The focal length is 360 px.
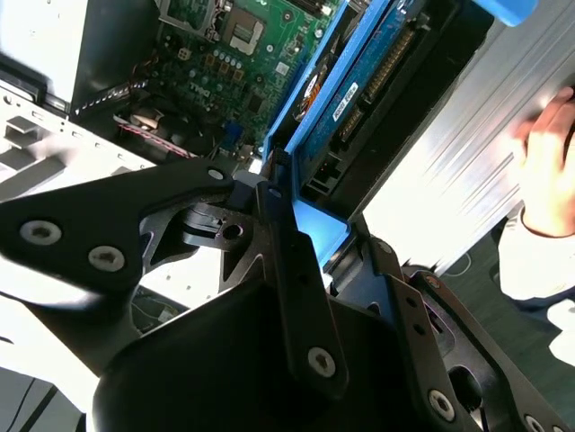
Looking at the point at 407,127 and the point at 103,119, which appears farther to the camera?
the point at 103,119

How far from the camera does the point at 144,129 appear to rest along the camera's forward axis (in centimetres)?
31.9

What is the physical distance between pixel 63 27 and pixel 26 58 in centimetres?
4.8

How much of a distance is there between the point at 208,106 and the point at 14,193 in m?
0.273

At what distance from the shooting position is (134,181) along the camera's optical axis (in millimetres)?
90

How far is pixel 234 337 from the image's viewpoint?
7.0 centimetres

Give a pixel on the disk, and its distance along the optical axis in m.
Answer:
(359, 90), 0.126 m

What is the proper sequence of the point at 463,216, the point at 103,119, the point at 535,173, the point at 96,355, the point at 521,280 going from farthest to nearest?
the point at 521,280 > the point at 463,216 > the point at 535,173 > the point at 103,119 > the point at 96,355

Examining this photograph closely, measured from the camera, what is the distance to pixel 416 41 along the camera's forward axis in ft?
0.373

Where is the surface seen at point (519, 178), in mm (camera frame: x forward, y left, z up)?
(458, -304, 46)

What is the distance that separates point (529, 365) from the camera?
5.673 feet

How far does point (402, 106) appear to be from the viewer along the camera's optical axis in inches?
4.78

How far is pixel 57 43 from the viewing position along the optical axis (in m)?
0.295

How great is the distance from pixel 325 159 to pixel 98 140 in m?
0.266

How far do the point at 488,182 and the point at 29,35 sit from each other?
53.1 centimetres

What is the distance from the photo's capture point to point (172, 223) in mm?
104

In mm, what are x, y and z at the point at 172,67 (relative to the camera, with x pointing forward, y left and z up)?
(430, 137, 177)

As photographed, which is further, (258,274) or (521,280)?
(521,280)
